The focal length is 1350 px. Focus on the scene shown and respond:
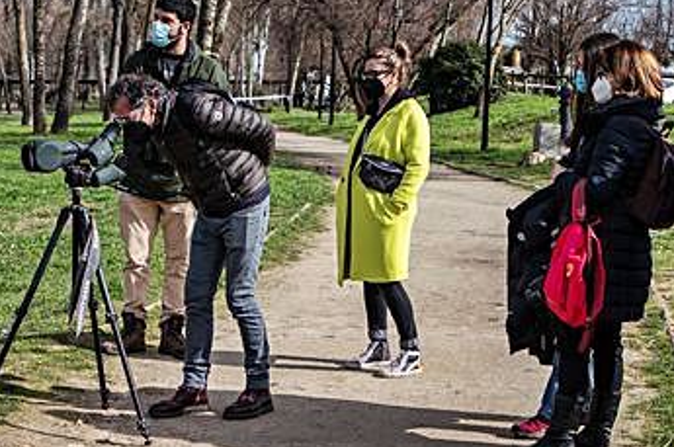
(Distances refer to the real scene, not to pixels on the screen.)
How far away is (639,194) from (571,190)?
30 cm

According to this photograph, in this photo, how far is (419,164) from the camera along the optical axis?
8009mm

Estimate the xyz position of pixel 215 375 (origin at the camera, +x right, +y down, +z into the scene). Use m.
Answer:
(-0.71, 0.89, 7.85)

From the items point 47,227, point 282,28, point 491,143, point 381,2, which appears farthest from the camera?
point 282,28

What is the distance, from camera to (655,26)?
264ft

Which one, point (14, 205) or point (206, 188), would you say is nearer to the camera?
point (206, 188)

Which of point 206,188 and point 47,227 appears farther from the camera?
point 47,227

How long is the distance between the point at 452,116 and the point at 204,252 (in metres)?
32.7

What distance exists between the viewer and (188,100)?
258 inches

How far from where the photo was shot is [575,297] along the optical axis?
6.06 metres

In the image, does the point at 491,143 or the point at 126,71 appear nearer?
the point at 126,71

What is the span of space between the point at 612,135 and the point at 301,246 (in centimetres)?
746

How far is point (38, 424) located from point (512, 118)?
30145mm

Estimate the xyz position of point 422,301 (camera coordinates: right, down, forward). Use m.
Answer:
(0.67, 0.61, 10.64)

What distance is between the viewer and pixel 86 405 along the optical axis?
7034 mm

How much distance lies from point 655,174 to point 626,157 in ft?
0.51

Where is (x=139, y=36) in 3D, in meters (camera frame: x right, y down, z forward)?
(-8.02, -7.63, 54.50)

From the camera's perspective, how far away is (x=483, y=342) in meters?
9.12

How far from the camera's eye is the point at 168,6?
7.35 metres

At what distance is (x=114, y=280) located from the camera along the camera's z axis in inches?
426

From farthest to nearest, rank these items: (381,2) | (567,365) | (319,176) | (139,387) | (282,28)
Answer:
(282,28)
(381,2)
(319,176)
(139,387)
(567,365)

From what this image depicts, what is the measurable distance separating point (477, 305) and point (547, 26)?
58.3 meters

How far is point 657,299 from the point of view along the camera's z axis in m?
11.1
